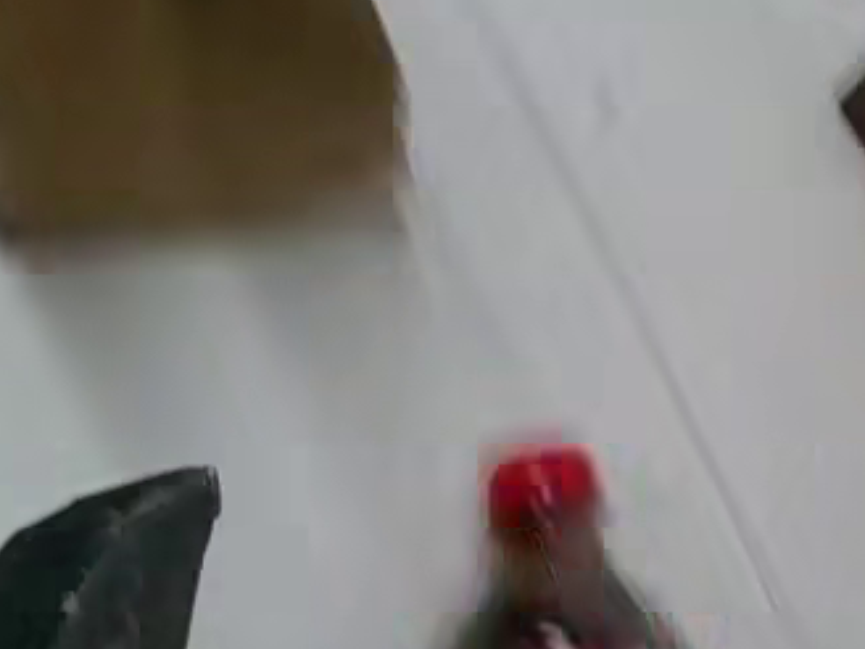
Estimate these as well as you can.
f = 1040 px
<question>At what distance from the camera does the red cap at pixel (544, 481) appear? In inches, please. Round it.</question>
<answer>Approximately 8 in</answer>
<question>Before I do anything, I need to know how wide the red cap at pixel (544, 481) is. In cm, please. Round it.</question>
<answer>Approximately 2 cm</answer>
